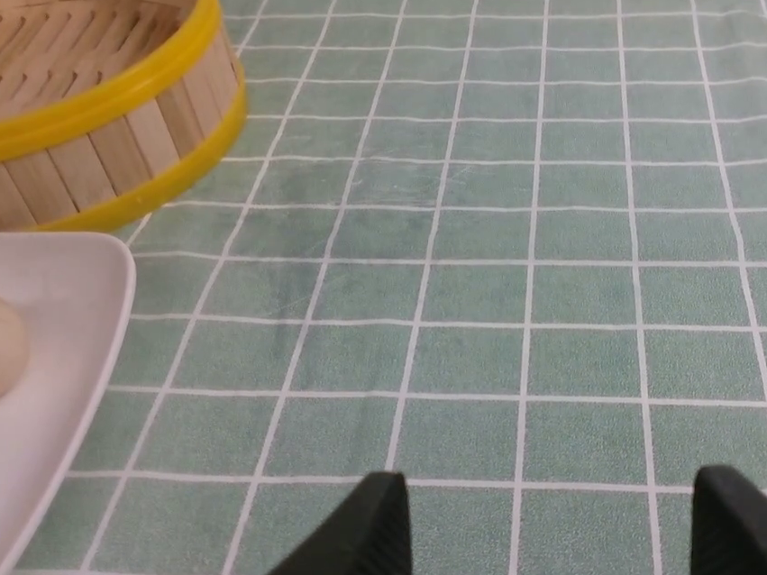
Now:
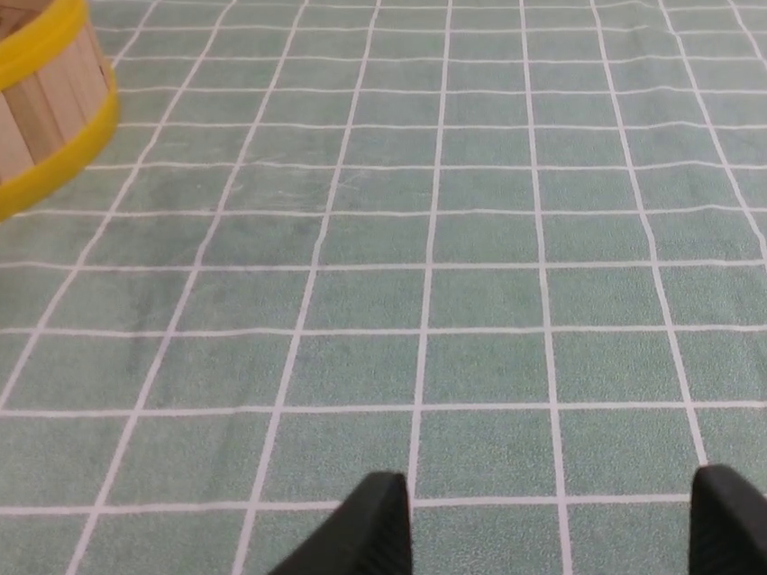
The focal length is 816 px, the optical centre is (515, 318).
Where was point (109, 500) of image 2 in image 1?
[266, 471]
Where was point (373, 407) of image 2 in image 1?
[484, 396]
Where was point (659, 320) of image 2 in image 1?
[745, 321]
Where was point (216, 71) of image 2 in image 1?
[332, 62]
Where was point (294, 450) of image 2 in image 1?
[417, 433]
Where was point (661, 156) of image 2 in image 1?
[752, 151]
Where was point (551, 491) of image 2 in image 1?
[642, 480]
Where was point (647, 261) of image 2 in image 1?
[735, 262]
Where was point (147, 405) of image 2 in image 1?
[292, 387]
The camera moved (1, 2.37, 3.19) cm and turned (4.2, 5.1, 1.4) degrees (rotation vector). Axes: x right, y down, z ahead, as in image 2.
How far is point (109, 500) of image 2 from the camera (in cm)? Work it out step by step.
In image 1: (266, 471)
Lens distortion: small
Without the rotation = (266, 471) rotated by (-4.2, -5.1, -1.4) degrees = (184, 547)
Shift in x = 184 - 109 = 75 px
Pixels from centre = 184 - 515 = -331 px
Depth = (focal length * move right - pixels from centre * move ahead) / shift = (816 * 1 - (-331) * 3.19) / 75 = (816 - (-1055.89)) / 75 = 1871.89 / 75 = 25.0 cm
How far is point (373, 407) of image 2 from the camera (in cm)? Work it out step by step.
In image 1: (484, 396)
Lens distortion: small
Without the rotation = (484, 396) rotated by (-4.2, -5.1, -1.4) degrees = (413, 459)
Shift in y = 459 - 407 = 52 px
Pixels from centre = 459 - 318 = 141 px
Depth = (focal length * move down - pixels from centre * move ahead) / shift = (816 * 2.37 - 141 * 3.19) / 52 = (1933.92 - 449.79) / 52 = 1484.13 / 52 = 28.5 cm
